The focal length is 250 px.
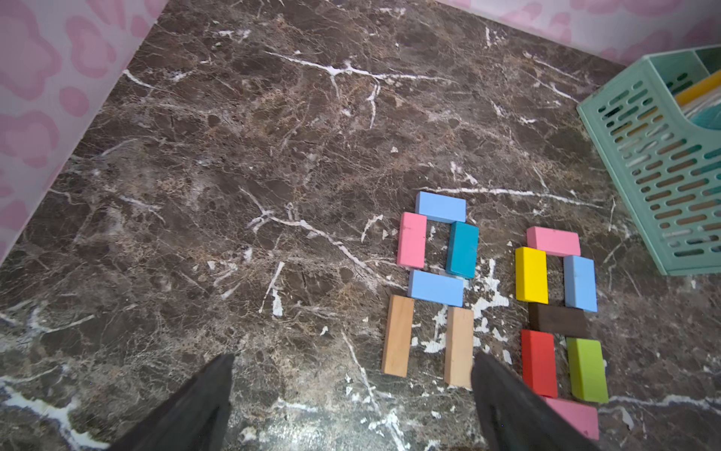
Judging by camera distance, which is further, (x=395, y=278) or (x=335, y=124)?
(x=335, y=124)

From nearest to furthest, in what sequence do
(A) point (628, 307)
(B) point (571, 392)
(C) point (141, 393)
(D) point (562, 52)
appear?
(C) point (141, 393) < (B) point (571, 392) < (A) point (628, 307) < (D) point (562, 52)

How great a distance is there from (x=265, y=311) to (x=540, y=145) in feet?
1.436

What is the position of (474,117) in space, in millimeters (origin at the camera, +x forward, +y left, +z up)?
(375, -182, 150)

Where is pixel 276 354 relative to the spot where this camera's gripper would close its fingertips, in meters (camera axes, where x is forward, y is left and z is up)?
(0.169, 0.080, -0.077)

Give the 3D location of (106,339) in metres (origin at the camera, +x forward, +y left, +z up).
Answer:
(0.251, 0.245, -0.107)

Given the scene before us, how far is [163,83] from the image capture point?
1.082ft

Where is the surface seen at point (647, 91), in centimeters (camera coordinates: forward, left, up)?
(32.1, -37.8, 15.9)

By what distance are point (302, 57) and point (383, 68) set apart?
0.121m

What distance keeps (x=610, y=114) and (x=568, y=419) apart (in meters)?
0.385

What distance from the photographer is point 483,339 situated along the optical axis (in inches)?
11.54

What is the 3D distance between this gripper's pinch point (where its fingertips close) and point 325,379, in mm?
198

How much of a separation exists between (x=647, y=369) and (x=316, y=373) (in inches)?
15.80

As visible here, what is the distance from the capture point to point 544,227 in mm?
340

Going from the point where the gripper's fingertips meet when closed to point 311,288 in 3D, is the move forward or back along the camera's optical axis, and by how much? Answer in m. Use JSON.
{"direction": "forward", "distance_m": 0.190}

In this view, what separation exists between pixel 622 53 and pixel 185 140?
2.420 ft

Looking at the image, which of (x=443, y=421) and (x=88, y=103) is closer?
(x=443, y=421)

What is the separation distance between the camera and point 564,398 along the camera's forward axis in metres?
0.286

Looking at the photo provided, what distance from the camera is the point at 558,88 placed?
410 mm

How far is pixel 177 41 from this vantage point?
350mm

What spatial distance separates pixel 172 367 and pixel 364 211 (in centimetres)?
25.3

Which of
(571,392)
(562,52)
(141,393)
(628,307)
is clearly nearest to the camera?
(141,393)

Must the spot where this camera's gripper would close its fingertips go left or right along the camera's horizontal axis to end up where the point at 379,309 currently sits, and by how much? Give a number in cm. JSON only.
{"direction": "right", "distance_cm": 3.0}

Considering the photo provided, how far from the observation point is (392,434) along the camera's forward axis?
10.13 inches

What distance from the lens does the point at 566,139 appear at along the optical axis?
38.4cm

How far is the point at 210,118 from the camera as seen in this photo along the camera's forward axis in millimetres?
325

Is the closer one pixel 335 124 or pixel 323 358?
pixel 323 358
